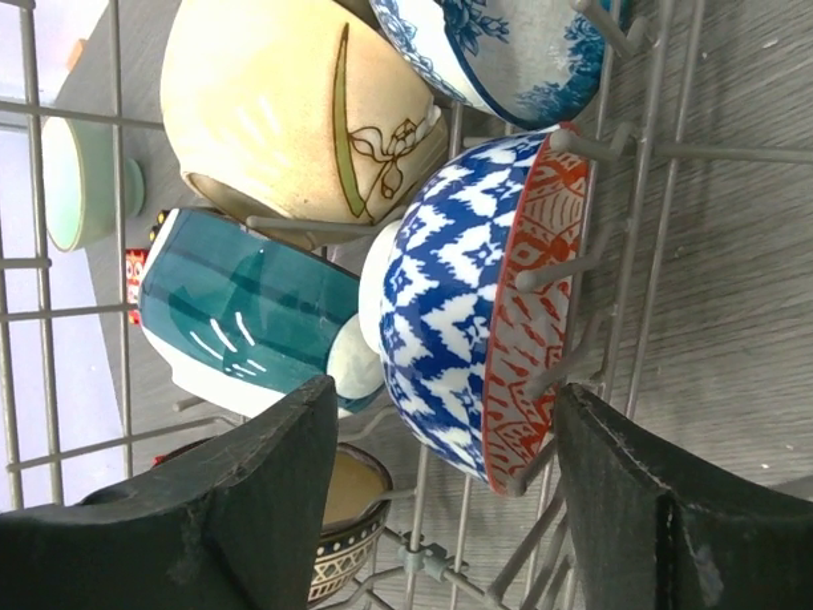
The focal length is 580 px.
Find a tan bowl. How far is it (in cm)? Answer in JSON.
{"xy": [286, 106], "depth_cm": 19.0}
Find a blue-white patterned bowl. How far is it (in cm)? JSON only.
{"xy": [457, 334], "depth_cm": 13.6}
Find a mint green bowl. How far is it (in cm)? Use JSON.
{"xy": [79, 180], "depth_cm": 46.1}
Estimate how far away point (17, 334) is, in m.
0.66
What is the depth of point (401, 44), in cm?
15.6
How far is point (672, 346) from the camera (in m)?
0.23
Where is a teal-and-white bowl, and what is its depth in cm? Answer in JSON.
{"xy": [238, 319], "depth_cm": 19.6}
